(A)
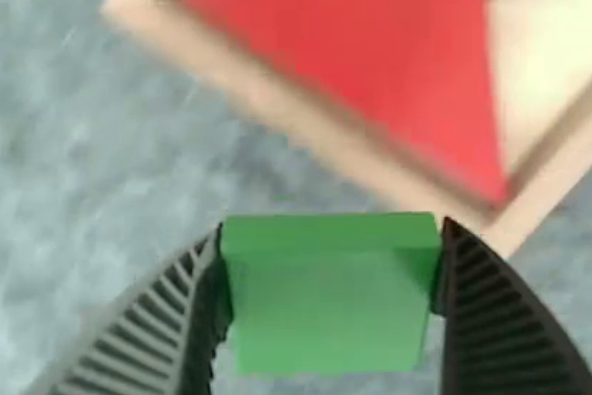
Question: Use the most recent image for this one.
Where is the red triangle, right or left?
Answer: right

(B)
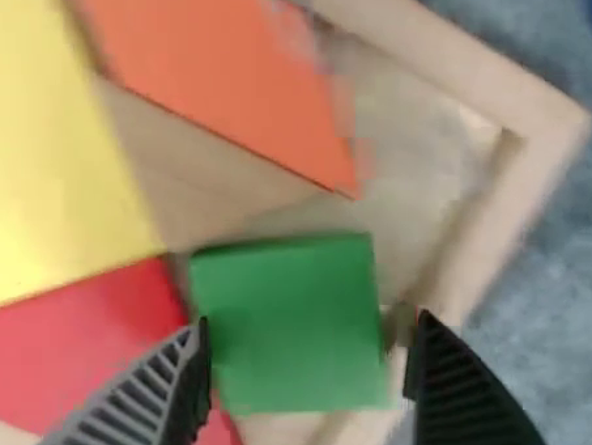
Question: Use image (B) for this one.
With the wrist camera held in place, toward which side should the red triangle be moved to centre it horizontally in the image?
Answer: right

